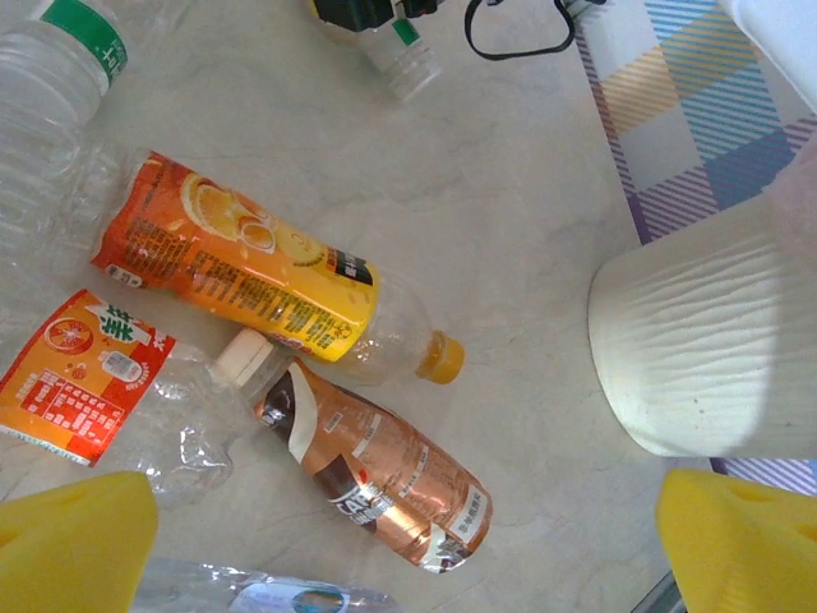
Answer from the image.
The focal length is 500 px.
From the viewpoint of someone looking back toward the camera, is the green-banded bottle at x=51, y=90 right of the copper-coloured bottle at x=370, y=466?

yes

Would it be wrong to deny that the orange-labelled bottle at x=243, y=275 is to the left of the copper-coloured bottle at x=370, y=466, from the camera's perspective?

yes

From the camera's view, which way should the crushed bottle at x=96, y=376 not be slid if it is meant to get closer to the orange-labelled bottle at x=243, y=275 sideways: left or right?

left

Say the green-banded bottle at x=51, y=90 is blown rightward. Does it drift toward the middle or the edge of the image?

the middle

